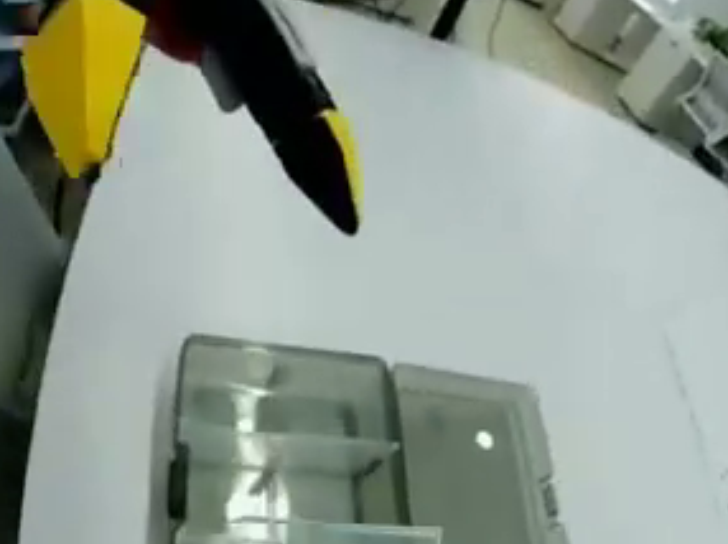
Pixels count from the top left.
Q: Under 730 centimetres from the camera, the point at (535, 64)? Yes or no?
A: Yes.
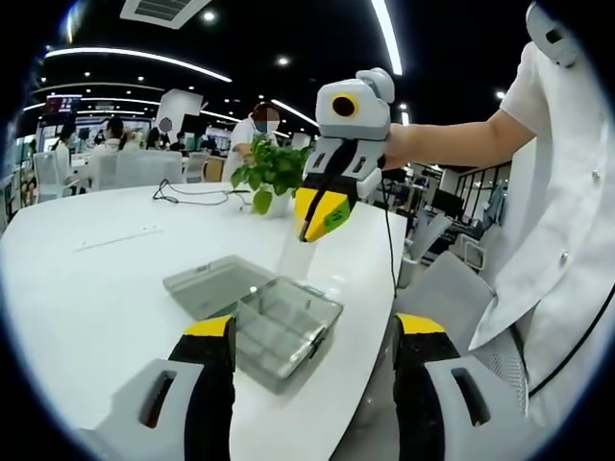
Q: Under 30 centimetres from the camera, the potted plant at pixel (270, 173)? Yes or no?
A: No.
